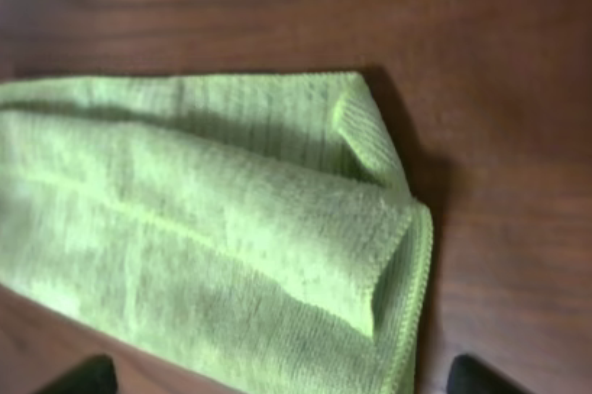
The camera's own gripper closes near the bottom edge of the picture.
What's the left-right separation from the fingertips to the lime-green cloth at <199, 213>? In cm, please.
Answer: Seen from the wrist camera, the lime-green cloth at <199, 213> is offset from the fingertips by 3.4 cm left.
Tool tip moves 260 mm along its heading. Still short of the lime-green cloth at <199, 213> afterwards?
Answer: No.
